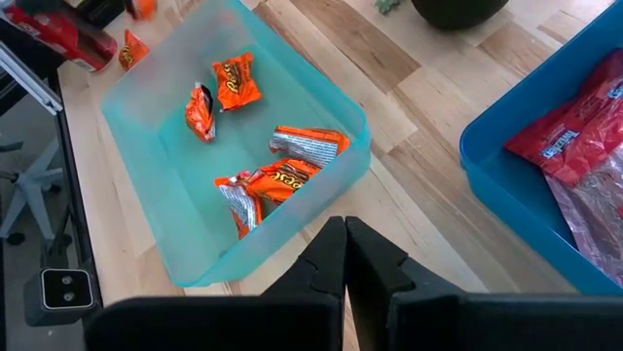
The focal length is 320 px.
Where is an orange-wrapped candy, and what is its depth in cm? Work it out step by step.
Position in the image: (238, 92)
Edges: (218, 85), (251, 78)
Size in the image = √((251 - 218)² + (85 - 78)²) = 34 px
Real size ≈ 3.7 cm
Depth = focal length × real size / size in the image = 320 × 3.7 / 34 = 34.8 cm
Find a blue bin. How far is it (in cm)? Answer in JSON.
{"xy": [509, 174], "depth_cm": 23.5}
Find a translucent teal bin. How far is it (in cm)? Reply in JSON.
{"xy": [173, 164], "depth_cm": 36.1}
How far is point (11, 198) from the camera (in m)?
1.743
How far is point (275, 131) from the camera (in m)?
0.291
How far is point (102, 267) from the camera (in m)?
0.346
